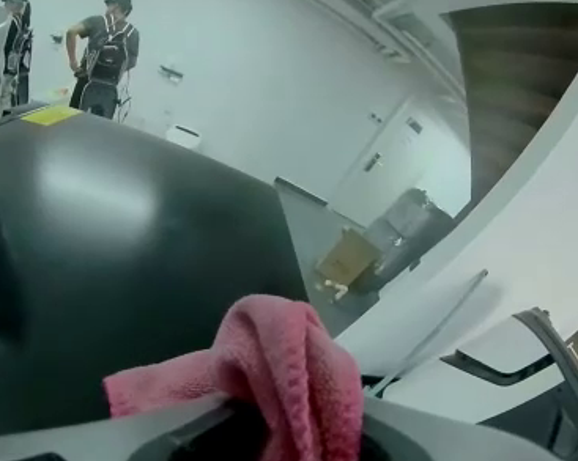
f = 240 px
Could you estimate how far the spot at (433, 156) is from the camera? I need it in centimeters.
I'd say 346.9 centimeters.
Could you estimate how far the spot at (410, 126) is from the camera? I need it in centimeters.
I'd estimate 323.5 centimeters.
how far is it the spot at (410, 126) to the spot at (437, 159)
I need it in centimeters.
74.2 centimeters or so.
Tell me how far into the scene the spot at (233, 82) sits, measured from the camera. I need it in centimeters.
Somewhere near 278.3 centimeters.
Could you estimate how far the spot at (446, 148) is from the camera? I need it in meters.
Its depth is about 3.389 meters.
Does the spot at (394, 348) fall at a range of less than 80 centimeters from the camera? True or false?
False
